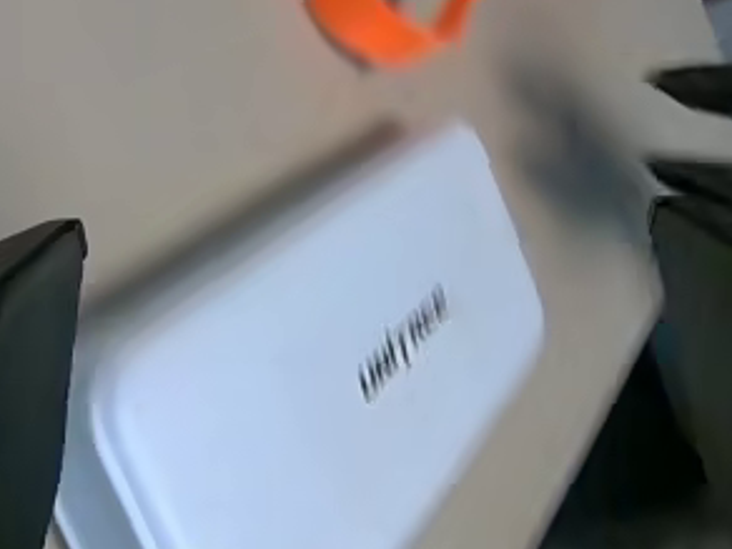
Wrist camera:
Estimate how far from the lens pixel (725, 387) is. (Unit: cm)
Approximately 10.8 cm.
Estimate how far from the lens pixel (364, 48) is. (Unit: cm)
Approximately 32.7 cm.
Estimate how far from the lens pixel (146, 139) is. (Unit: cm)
Approximately 24.5 cm.
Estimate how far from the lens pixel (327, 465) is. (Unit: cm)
Approximately 26.0 cm.
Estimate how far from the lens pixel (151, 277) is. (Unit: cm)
Approximately 23.9 cm.
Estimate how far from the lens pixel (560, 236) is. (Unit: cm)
Approximately 44.9 cm.
